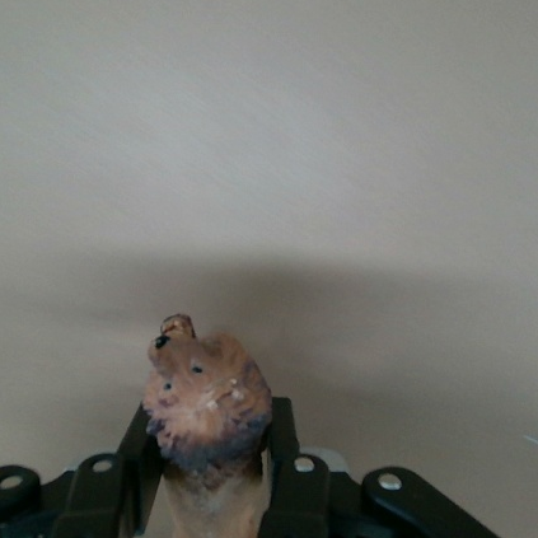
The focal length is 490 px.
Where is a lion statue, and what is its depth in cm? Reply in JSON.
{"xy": [206, 407], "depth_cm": 12.5}
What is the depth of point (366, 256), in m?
0.22
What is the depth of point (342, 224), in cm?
21.6
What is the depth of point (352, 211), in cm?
21.6
